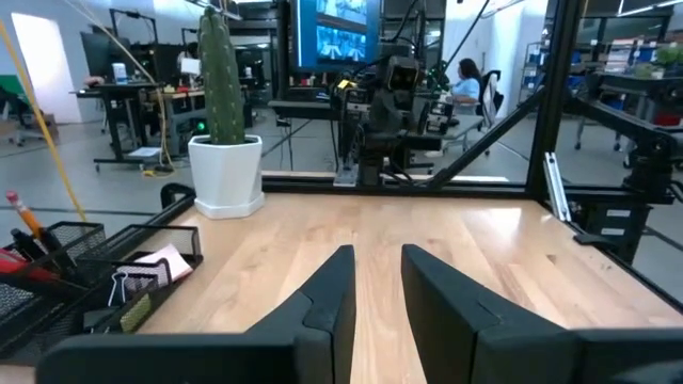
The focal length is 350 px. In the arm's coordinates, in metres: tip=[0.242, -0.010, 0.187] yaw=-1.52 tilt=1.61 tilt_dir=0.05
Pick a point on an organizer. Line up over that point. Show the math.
Organizer: at (74, 283)
Where the gripper would land: below the picture
Error right in the picture ≈ -0.297 m
Error up in the picture ≈ 0.219 m
Picture right, in the arm's axes = (cos(yaw), sin(yaw)) = (cos(-1.52), sin(-1.52)) = (0.051, -0.999)
Picture up, in the arm's axes = (-sin(yaw), cos(yaw)) = (0.999, 0.051)
Move = error right * picture right + error up * picture up = -0.297 * (0.051, -0.999) + 0.219 * (0.999, 0.051) = (0.204, 0.308) m
Goal = tip + move = (0.242, -0.010) + (0.204, 0.308) = (0.446, 0.298) m
Distance to move = sqrt(0.204^2 + 0.308^2) = 0.369 m
Lined up to begin with (within 0.02 m)? 0.369 >= 0.02, so no
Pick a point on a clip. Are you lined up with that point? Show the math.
Clip: at (120, 281)
Where the gripper would land: below the picture
Error right in the picture ≈ -0.267 m
Error up in the picture ≈ 0.246 m
Picture right, in the arm's axes = (cos(yaw), sin(yaw)) = (cos(-1.52), sin(-1.52)) = (0.051, -0.999)
Picture up, in the arm's axes = (-sin(yaw), cos(yaw)) = (0.999, 0.051)
Move = error right * picture right + error up * picture up = -0.267 * (0.051, -0.999) + 0.246 * (0.999, 0.051) = (0.232, 0.279) m
Goal = tip + move = (0.242, -0.010) + (0.232, 0.279) = (0.474, 0.269) m
Distance to move = sqrt(0.232^2 + 0.279^2) = 0.363 m
Lined up (within 0.02 m)? 0.363 >= 0.02, so no
